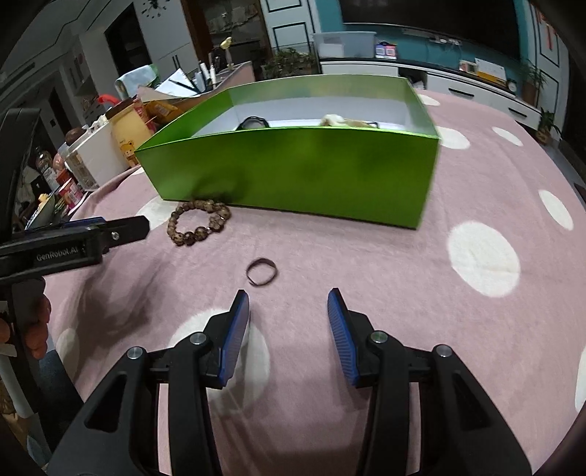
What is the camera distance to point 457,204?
0.157 meters

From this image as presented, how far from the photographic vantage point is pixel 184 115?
24.2cm

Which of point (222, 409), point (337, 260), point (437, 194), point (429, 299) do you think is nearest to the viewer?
point (222, 409)

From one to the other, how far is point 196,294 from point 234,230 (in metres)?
0.062

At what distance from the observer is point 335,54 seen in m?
1.298

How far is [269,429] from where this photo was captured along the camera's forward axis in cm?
8.5

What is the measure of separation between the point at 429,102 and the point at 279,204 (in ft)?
1.333

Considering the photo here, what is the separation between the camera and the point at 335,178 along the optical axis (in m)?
0.142

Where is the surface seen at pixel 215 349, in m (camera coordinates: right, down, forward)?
(-0.028, 0.042, 0.074)

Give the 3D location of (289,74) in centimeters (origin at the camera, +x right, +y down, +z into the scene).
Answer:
(-0.1, -142.9, 160.1)

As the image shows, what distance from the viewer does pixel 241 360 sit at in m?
0.114

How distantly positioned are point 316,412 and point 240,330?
5.9 cm

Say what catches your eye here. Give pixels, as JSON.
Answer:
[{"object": "ring", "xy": [261, 271]}]

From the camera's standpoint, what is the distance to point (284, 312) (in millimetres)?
130

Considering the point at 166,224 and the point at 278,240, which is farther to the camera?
the point at 166,224

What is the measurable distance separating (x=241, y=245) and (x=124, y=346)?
0.130 meters

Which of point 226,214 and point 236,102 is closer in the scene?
point 226,214

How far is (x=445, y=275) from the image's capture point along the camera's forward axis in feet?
0.400
